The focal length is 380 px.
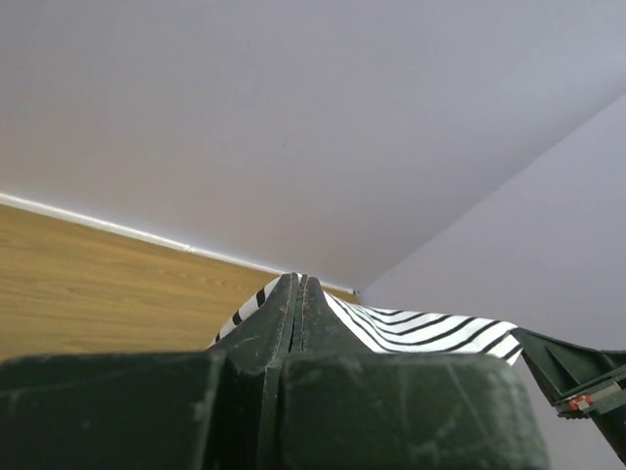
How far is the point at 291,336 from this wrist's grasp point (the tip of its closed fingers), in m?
0.063

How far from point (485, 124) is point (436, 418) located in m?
0.841

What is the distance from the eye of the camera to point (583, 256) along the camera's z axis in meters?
0.765

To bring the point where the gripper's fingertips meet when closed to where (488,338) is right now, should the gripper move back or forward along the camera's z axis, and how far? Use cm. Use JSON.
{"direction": "forward", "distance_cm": 27.3}

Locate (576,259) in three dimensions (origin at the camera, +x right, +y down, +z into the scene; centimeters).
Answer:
(53.2, 3.9, 77.2)

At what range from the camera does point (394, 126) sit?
28.28 inches

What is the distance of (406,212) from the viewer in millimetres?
928

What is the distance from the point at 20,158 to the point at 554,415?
1036mm

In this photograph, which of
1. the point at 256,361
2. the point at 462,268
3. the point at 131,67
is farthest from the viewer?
the point at 462,268

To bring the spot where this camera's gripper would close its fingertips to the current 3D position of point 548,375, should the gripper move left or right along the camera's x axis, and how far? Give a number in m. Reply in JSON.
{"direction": "right", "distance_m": 0.245}

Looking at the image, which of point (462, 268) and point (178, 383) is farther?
point (462, 268)

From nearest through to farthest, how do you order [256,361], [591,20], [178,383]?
[178,383] → [256,361] → [591,20]

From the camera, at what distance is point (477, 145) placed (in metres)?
0.806

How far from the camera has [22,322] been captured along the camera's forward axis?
54.6 cm

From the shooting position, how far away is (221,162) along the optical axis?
27.29 inches

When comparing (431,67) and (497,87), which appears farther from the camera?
(497,87)

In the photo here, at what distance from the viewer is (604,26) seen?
0.652 m

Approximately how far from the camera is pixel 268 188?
2.520 feet

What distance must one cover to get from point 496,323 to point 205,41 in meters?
0.527

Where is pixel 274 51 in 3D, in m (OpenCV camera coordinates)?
(-0.061, -0.277, 0.559)

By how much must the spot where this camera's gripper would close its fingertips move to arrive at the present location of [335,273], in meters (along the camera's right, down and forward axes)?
(0.060, 0.076, 0.925)

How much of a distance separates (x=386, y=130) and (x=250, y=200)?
300mm

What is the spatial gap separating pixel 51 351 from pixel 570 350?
26.39 inches

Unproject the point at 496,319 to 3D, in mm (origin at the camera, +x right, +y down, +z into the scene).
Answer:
(410, 180, 864)

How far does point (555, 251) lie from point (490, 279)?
0.150m

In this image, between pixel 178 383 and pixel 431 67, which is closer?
pixel 178 383

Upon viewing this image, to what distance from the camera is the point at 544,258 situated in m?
0.819
